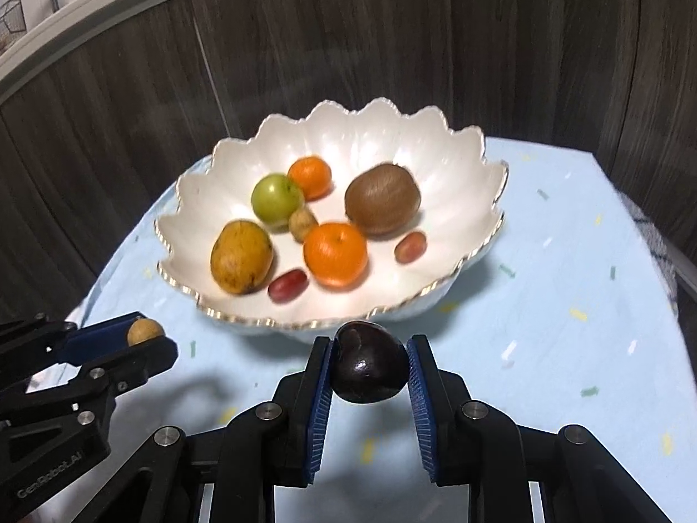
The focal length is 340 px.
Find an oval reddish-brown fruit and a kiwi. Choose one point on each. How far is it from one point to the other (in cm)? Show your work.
Oval reddish-brown fruit: pixel (285, 288), depth ≈ 24.3 cm
Kiwi: pixel (384, 195), depth ≈ 25.9 cm
Difference in the image plane ≈ 10.0 cm
Depth difference = 25.9 − 24.3 = 1.6 cm
Distance = √(difference in the image plane² + depth difference²) = √(10.0² + 1.6²) = 10.1 cm
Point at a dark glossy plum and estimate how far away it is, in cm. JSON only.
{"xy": [369, 368], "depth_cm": 10.3}
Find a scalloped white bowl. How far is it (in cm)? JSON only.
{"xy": [461, 187], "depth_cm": 28.1}
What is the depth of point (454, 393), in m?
0.086
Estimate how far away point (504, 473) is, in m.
0.053
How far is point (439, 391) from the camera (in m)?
0.082
